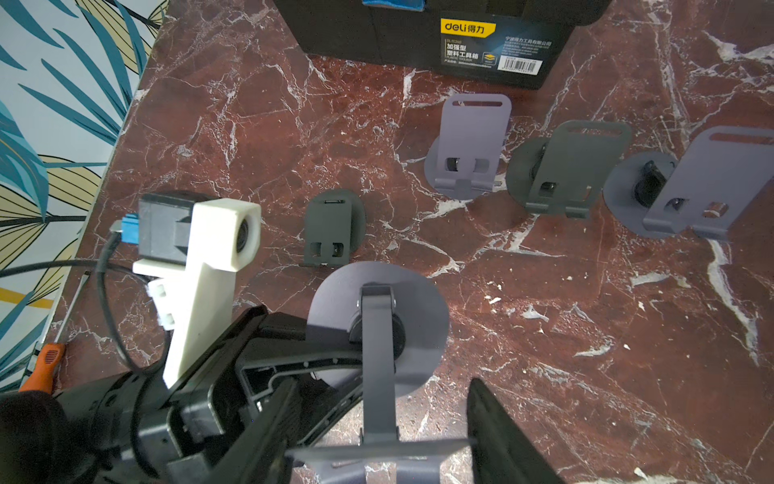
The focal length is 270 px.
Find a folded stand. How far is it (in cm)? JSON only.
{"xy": [331, 226], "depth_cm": 32.8}
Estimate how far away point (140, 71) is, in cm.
52.8
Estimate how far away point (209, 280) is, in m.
0.139
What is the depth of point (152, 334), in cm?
37.3
